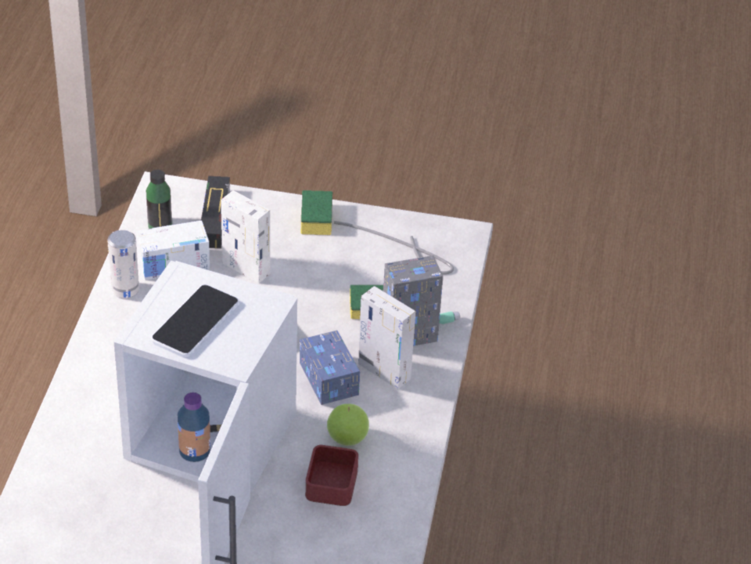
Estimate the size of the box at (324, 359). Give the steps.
True span: about 13.0 cm
Edge pixels: (313, 336), (345, 398)
Apparent span = sqrt((345 - 313)^2 + (398 - 336)^2) = 70 px
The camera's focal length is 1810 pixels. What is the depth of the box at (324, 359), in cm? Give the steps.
Distance from the camera = focal length * true span / apparent span = 1810 * 13.0 / 70 = 336.1 cm
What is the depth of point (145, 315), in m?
3.029
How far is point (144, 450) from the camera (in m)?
3.167
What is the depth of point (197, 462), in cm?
315.1
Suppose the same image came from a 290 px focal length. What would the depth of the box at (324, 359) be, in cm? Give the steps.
Distance from the camera = focal length * true span / apparent span = 290 * 13.0 / 70 = 53.9 cm
